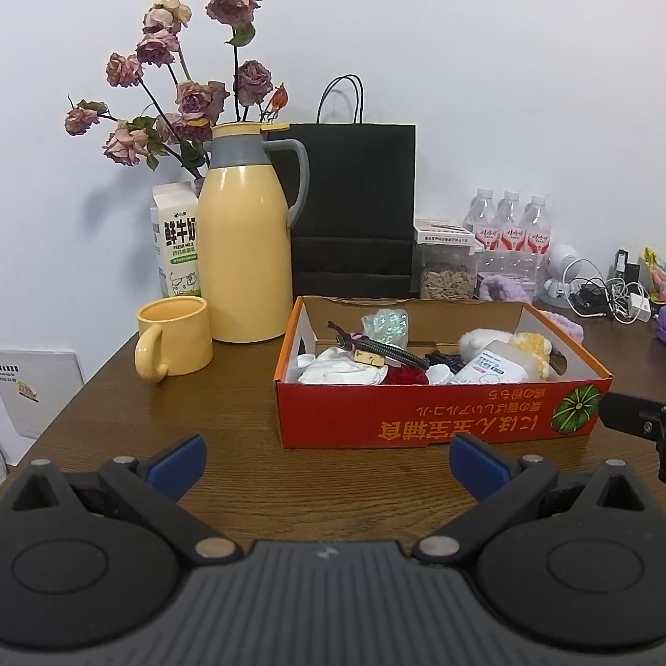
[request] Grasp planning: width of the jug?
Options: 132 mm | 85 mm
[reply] 132 mm
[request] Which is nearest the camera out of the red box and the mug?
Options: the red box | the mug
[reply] the red box
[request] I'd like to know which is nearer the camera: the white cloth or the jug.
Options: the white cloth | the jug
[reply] the white cloth
